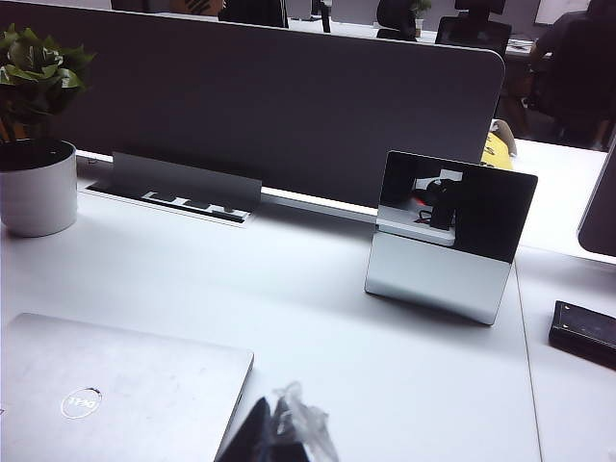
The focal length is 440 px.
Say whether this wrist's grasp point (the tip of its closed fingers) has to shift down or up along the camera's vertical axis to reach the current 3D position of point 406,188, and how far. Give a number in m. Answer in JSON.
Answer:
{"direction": "up", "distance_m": 0.096}

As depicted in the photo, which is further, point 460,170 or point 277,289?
point 277,289

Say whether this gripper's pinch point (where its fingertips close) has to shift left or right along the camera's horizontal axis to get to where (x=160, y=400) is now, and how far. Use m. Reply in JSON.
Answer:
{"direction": "left", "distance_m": 0.162}

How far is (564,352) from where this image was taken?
620mm

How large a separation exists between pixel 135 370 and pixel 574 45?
11.882ft

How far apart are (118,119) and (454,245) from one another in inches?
31.36

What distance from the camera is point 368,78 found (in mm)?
790

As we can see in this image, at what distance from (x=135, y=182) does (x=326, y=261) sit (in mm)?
512

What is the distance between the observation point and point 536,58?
3456 millimetres

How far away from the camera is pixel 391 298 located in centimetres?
69.6

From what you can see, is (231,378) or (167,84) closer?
(231,378)

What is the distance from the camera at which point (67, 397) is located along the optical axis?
485 mm

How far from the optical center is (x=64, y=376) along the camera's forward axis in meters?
0.508

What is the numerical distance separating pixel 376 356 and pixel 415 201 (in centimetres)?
22.2

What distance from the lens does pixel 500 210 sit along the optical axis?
0.589 metres

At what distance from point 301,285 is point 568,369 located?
394mm

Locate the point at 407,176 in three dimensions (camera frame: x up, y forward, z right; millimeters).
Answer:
(75, 617, 133)

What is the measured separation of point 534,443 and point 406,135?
536 millimetres

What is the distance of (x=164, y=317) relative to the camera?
62.8cm

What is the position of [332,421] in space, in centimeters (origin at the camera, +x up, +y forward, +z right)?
(-21.7, 49.9, 2.1)

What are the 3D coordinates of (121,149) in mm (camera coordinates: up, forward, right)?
(190, 1045, -456)

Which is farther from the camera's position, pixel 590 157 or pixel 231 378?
pixel 590 157

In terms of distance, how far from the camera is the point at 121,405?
481 mm

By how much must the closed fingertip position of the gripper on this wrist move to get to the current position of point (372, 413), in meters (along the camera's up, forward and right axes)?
(-0.177, 0.415, 0.078)

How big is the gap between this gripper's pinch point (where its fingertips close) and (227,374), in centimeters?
46.0

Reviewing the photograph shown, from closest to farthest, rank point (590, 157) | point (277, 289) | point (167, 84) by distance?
1. point (277, 289)
2. point (167, 84)
3. point (590, 157)

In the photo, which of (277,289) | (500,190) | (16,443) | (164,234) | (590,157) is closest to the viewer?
(16,443)
